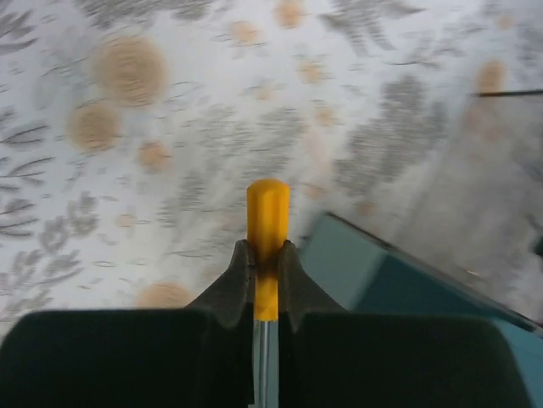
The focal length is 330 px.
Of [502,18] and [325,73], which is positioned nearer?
[325,73]

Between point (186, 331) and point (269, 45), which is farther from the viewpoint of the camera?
point (269, 45)

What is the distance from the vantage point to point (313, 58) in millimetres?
266

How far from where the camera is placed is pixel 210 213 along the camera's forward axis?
267 mm

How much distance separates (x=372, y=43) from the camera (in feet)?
0.929

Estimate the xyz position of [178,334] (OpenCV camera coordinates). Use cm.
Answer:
(-0.9, 1.2, 3.2)

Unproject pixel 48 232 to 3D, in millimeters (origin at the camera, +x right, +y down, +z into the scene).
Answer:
(-151, 17, 224)

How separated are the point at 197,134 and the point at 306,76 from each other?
100mm

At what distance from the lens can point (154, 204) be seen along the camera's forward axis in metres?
0.247

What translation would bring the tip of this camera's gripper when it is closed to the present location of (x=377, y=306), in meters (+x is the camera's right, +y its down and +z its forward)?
(0.065, 0.040, 0.050)

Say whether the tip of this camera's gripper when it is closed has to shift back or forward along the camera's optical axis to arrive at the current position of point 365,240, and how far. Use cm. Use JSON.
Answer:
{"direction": "forward", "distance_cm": 7.8}

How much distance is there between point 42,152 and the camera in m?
0.210

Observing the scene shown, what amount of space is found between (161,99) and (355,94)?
0.536 feet

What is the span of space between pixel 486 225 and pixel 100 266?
0.435 m

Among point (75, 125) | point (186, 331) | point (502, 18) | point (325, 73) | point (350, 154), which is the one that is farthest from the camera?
point (502, 18)

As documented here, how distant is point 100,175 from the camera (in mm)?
227

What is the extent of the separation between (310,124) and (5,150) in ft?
0.700

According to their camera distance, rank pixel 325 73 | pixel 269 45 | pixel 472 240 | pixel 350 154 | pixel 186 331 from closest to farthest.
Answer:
pixel 186 331
pixel 269 45
pixel 325 73
pixel 350 154
pixel 472 240

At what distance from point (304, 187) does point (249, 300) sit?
0.712ft

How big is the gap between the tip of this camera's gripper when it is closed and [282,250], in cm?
1.9

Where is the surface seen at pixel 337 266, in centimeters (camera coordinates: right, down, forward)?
(4.7, 4.2, 24.1)

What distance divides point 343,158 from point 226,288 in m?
0.234

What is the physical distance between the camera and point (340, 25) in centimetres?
26.7

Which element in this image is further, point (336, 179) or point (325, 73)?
point (336, 179)

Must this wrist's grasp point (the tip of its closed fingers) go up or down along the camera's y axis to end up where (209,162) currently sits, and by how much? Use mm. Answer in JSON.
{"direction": "up", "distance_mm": 54}

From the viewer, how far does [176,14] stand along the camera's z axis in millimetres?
219

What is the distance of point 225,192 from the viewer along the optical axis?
267 millimetres
